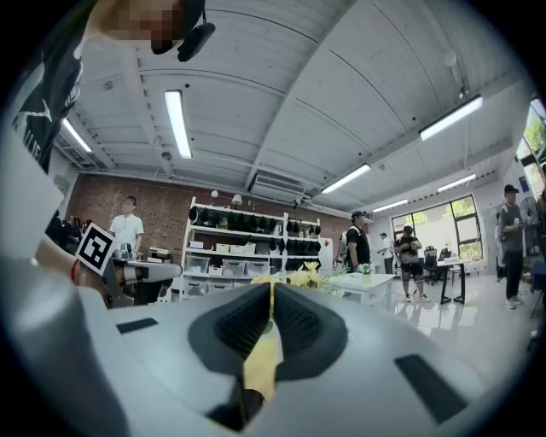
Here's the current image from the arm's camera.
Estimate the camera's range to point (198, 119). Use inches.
63.0

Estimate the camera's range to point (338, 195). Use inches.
155.5

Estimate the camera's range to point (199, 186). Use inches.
118.7

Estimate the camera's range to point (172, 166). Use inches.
108.8

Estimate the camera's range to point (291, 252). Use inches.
118.0

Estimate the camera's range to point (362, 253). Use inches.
75.1

